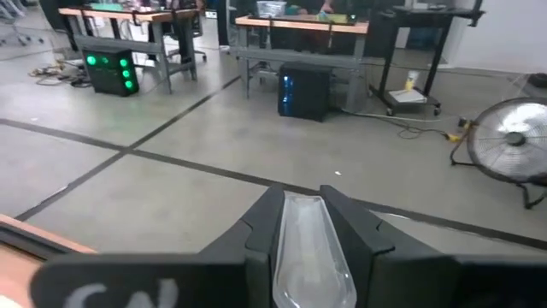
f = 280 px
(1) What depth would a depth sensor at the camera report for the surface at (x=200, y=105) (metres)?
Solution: 2.91 metres
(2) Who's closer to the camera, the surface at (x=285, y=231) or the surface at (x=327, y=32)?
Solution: the surface at (x=285, y=231)
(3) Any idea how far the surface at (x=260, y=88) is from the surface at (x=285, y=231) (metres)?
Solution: 3.39 metres
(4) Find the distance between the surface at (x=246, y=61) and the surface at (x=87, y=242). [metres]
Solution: 2.13 metres
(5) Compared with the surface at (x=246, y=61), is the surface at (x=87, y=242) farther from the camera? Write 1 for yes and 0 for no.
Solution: 0
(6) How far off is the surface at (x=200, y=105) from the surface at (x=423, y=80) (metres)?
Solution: 3.09 metres
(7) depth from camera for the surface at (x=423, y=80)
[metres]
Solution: 3.88 metres
